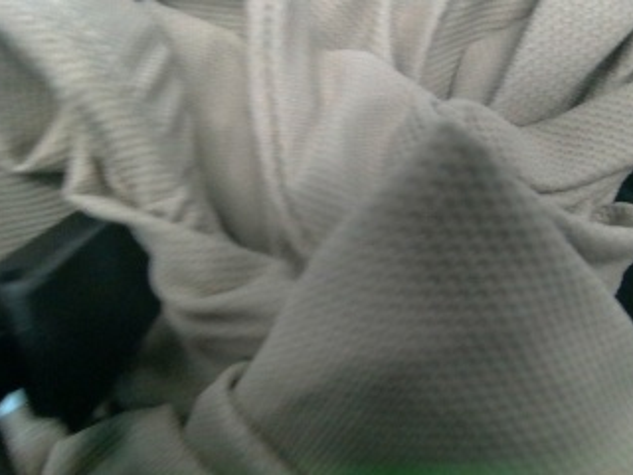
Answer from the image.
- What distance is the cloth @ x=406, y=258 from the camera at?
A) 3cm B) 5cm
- B
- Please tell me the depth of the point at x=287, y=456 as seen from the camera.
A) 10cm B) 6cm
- B
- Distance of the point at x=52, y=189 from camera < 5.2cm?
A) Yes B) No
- B
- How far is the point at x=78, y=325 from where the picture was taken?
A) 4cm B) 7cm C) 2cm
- B
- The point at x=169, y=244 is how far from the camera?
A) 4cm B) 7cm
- B
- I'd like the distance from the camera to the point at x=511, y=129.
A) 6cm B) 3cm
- A
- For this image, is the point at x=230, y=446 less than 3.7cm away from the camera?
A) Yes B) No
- B
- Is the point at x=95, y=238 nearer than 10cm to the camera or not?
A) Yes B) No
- A
